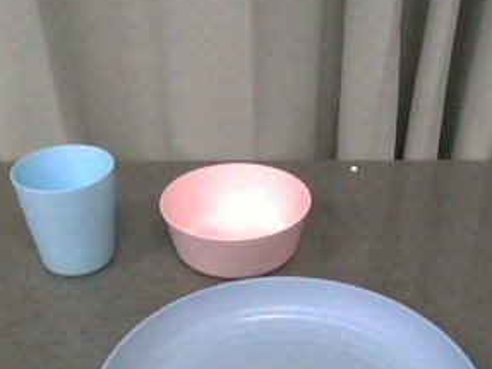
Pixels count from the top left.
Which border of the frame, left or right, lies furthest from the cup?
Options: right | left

right

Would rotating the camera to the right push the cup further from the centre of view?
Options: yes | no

yes

